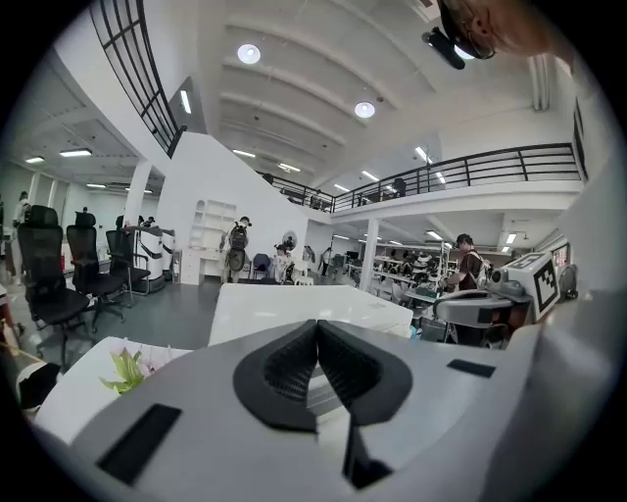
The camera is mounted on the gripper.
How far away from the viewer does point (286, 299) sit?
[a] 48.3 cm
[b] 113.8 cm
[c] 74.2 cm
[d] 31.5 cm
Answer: [d] 31.5 cm
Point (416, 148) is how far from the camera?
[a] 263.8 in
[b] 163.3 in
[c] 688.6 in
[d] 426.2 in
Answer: [b] 163.3 in
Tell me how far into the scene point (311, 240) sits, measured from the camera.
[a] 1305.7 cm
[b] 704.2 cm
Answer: [b] 704.2 cm
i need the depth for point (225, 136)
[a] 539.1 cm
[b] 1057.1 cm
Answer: [a] 539.1 cm
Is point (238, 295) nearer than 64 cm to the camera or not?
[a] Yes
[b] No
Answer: [a] Yes
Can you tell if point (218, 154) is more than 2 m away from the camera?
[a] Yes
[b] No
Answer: [a] Yes
